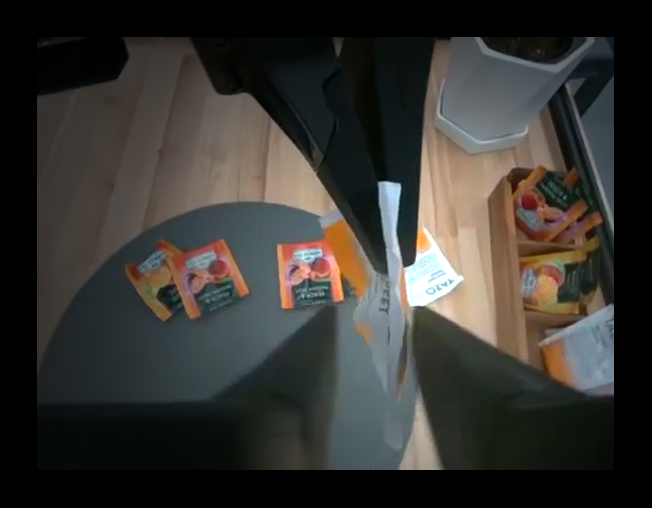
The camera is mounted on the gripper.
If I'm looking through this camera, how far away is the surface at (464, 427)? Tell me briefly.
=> About 72 mm.
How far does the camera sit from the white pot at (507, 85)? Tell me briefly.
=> About 401 mm.
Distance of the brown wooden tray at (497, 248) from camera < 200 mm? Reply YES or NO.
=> NO
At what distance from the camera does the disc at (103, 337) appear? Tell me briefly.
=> Close to 406 mm.
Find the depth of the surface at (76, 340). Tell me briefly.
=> Roughly 405 mm from the viewpoint.
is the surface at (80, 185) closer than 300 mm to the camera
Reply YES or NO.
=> NO
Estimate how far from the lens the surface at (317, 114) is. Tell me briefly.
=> Somewhere near 94 mm.
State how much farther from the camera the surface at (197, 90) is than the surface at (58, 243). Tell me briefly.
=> The gap is 94 mm.
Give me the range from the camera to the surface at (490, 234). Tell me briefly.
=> Around 452 mm.
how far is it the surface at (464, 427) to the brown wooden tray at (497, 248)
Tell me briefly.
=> About 390 mm apart.
